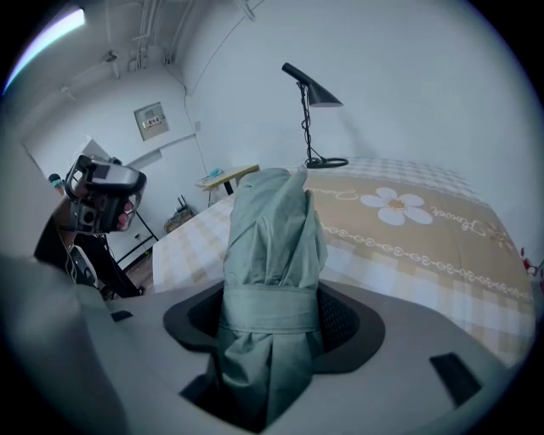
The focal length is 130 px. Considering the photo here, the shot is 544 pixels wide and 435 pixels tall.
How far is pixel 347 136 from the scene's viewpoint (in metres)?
0.64

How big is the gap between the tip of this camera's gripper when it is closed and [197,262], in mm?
227

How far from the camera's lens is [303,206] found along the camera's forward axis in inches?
3.94

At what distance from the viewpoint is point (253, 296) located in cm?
7.0

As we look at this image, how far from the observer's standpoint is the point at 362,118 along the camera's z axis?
0.52m

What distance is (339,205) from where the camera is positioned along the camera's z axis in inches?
11.88

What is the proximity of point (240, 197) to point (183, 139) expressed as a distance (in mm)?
2503

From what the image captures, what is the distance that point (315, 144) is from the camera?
2.668 feet

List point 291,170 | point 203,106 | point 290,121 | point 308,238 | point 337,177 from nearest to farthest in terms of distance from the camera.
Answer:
point 308,238, point 337,177, point 291,170, point 290,121, point 203,106

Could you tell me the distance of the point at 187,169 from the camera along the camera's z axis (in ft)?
6.35

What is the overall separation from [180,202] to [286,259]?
2514 millimetres

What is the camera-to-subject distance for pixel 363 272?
0.503 feet

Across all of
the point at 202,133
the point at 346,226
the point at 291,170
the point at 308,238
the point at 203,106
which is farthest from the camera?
the point at 202,133

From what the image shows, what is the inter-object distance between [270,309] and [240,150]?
160.5 centimetres

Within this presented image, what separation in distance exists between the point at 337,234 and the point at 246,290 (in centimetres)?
21.2

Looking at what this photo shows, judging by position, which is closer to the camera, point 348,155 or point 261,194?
point 261,194

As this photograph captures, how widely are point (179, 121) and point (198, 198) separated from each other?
1.41m

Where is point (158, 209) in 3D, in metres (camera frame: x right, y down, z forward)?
(-1.908, -0.112, 1.777)

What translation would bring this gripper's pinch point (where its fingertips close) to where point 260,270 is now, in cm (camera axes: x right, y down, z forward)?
(0.0, -1.8, -2.9)

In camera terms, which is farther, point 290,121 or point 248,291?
point 290,121

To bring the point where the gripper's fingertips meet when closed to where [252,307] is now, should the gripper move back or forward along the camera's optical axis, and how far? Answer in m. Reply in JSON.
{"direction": "back", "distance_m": 0.039}

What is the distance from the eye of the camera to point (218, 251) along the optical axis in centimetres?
27.7

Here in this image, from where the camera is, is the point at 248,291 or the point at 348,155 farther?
the point at 348,155

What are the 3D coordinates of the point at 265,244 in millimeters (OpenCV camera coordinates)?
(-3, 19, 84)

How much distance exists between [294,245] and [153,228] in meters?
2.66

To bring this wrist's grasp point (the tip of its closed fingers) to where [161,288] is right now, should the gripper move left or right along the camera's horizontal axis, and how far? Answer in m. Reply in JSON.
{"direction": "left", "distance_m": 0.236}

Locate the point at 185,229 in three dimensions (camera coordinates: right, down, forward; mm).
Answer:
(-309, 50, 417)
